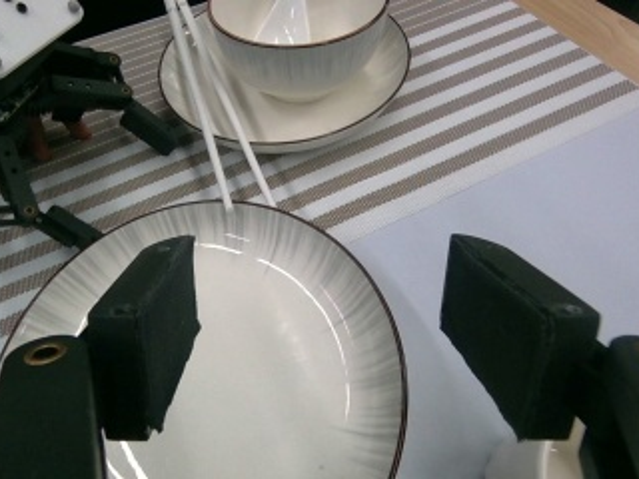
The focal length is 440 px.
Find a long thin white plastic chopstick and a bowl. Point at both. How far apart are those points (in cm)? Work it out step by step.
Long thin white plastic chopstick: at (198, 102), depth ≈ 26.9 cm
Bowl: at (290, 34), depth ≈ 31.0 cm
Gap across the image ≈ 8.4 cm
Depth gap = 31.0 − 26.9 = 4.1 cm
Total distance = √(gap across the image² + depth gap²) = √(8.4² + 4.1²) = 9.3 cm
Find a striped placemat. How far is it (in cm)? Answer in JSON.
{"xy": [508, 92], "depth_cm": 31.5}
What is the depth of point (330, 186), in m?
0.283
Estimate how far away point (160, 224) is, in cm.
23.2
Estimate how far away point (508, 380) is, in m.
0.078
